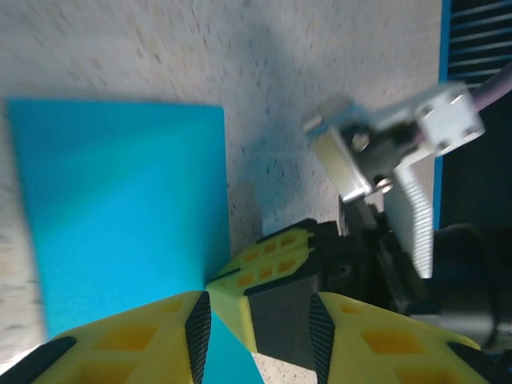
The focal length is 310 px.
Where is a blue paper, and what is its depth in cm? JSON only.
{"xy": [123, 179], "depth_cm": 13.3}
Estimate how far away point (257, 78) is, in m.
0.185
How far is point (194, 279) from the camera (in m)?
0.167
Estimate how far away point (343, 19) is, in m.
0.247
